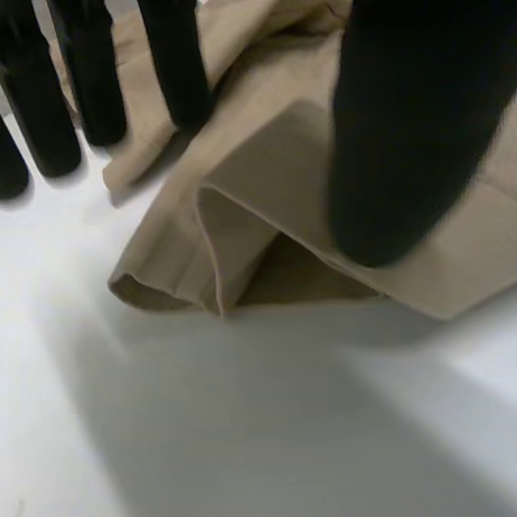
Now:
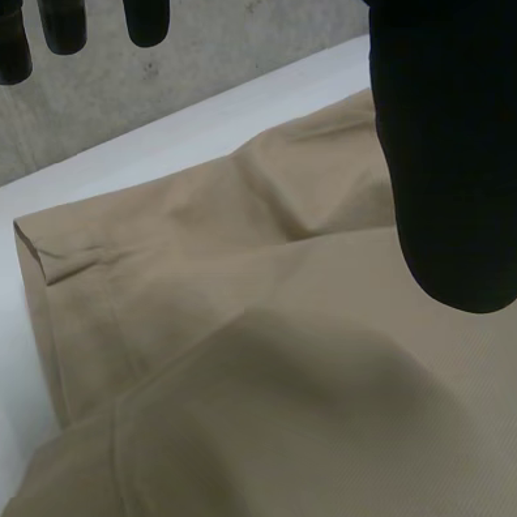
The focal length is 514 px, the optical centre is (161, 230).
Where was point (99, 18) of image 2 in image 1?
out of view
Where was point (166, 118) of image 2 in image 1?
out of view
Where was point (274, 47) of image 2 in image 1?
out of view
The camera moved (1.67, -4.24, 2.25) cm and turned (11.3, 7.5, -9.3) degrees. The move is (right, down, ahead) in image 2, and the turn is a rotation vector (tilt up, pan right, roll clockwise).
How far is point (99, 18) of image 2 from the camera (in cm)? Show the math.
Same point in image 1: out of view, so can't triangulate
Estimated depth ~ 68.9 cm
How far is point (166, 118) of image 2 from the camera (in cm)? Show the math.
Same point in image 1: out of view, so can't triangulate
Estimated depth ~ 75.7 cm
